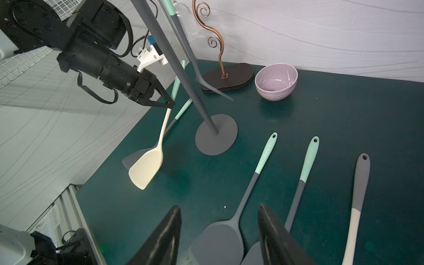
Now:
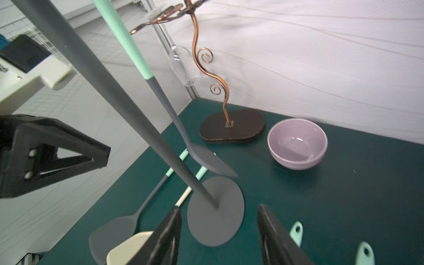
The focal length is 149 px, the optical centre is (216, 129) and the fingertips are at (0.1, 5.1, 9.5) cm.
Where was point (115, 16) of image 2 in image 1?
out of view
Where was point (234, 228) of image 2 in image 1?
[230, 143]
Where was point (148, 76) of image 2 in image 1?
[173, 12]
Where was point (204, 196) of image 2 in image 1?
[209, 123]
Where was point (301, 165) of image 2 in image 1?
[279, 93]
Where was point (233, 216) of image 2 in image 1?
[229, 136]
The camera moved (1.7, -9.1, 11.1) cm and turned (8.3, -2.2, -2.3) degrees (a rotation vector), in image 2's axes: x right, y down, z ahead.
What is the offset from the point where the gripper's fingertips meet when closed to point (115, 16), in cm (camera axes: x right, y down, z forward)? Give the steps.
Match in image 1: out of view, so can't triangulate
Depth by eye: about 12.1 cm
Right of the camera: about -8.3 cm
Down from the camera: about -8.6 cm
From the fingertips = (right, down, depth) - fingertips = (-8.3, -8.6, 12.1) - (0.1, 5.1, 9.5) = (-8.4, -13.7, 2.6) cm
Between the fingers? no
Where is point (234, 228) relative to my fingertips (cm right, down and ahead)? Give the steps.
Match in image 1: (230, 143)
Lens distortion: small, but non-square pixels can throw off triangulation
Depth by eye: about 31.0 cm
Right of the camera: about 3.7 cm
Down from the camera: about 19.2 cm
From the fingertips = (right, down, depth) - fingertips = (3.7, 19.2, 31.0) - (0.1, 5.1, 9.5) = (3.6, 14.1, 21.5) cm
Between the fingers? no
